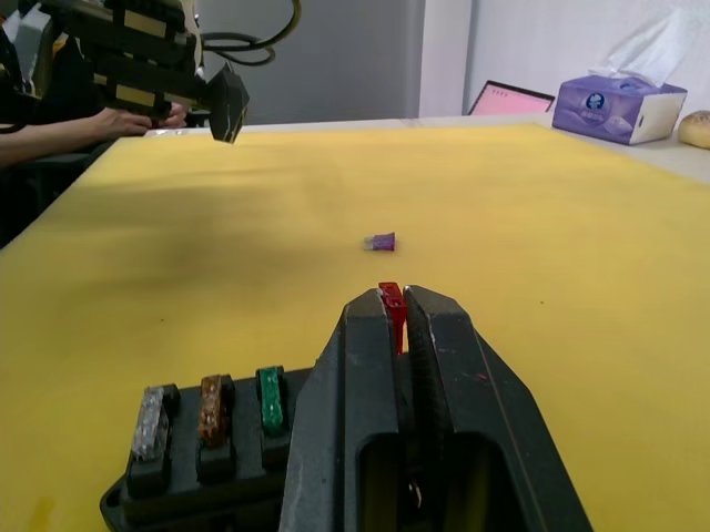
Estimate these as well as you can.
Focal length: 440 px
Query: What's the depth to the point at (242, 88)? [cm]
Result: 21.0 centimeters
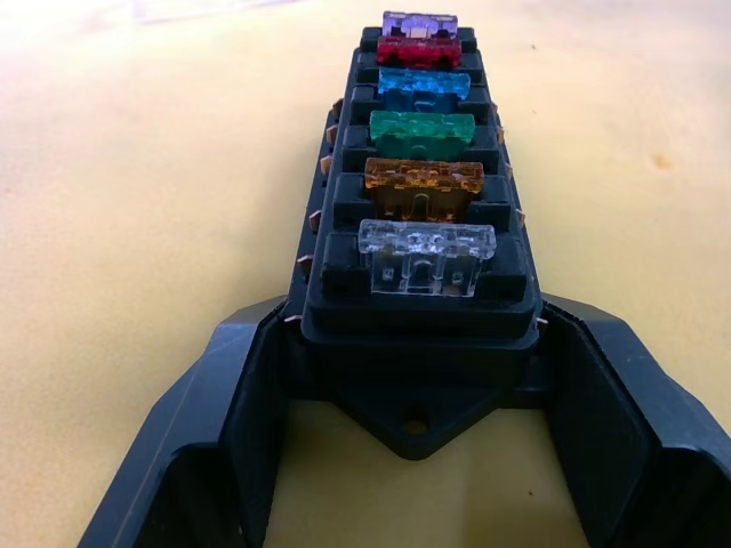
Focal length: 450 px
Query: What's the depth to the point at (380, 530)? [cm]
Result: 7.9 centimeters
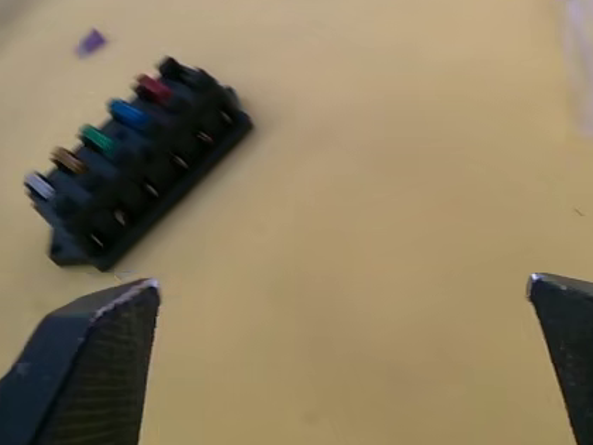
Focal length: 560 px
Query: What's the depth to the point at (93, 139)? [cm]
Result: 22.1 centimeters
